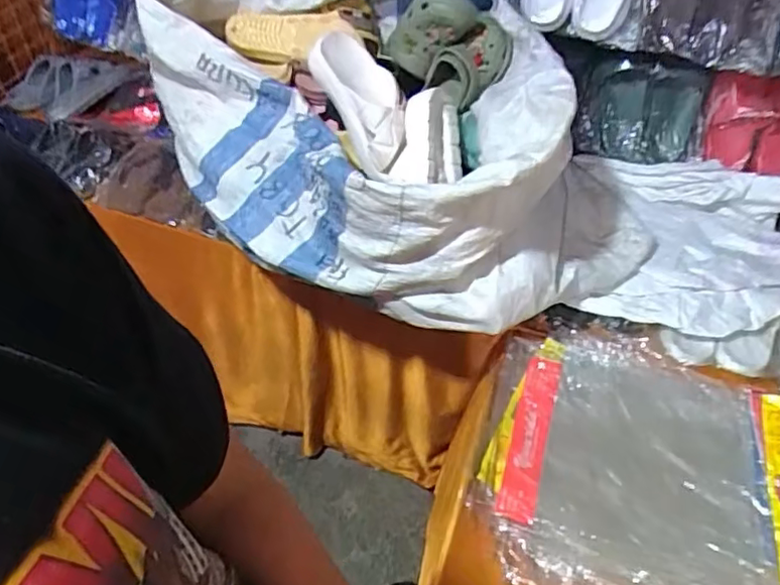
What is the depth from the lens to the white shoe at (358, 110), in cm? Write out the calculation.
Opposite edges: (316, 42), (386, 177)
True size across the line of sight ≈ 23.9 cm
Size in pixels = √((386 - 316)² + (177 - 42)²) = 152 px
Focal length ≈ 600 px
Depth = focal length × true size / size in pixels = 600 × 23.9 / 152 = 94.3 cm
